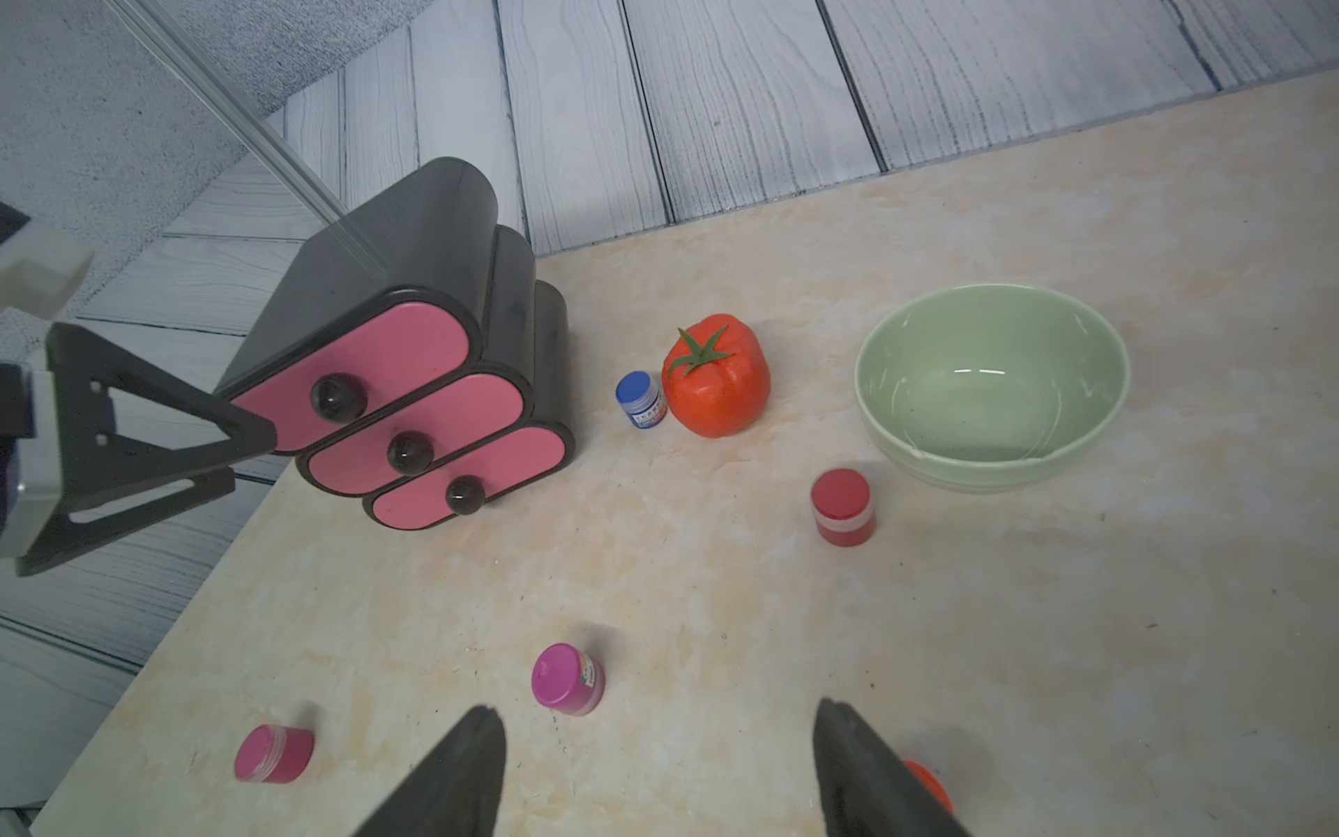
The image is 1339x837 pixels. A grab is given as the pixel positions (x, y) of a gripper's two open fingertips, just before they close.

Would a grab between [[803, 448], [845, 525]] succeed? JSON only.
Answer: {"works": false, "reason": "finger_hits_object"}

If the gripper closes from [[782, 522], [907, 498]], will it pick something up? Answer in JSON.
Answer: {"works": false, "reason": "blocked"}

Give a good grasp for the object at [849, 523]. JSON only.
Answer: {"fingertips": [[806, 473], [877, 572]]}

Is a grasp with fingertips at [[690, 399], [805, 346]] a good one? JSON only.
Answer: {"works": false, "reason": "finger_hits_object"}

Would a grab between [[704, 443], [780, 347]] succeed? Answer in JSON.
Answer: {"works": true}

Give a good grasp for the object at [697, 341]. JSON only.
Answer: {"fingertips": [[658, 407], [774, 349]]}

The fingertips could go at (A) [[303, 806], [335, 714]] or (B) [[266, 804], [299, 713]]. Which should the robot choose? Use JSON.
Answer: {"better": "B", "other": "misses"}

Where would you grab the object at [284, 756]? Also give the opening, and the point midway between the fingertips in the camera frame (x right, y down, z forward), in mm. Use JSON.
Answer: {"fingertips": [[271, 801], [307, 712]], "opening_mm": 52, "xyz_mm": [-274, 214, 344]}

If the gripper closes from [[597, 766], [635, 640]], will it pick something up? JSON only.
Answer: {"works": false, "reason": "slips"}

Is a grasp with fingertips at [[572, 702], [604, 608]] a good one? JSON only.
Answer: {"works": false, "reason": "finger_hits_object"}

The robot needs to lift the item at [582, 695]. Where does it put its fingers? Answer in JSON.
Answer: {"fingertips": [[559, 734], [593, 636]]}

